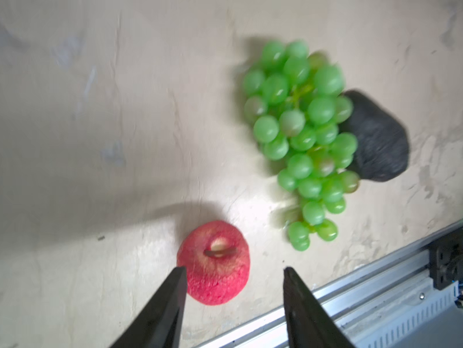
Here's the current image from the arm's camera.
[request] How far apart are the jaw tips and the fruit at (213, 253)? No need to be exact.
[reply] Measured at the fingertips, my distance to the fruit at (213, 253) is 5 centimetres.
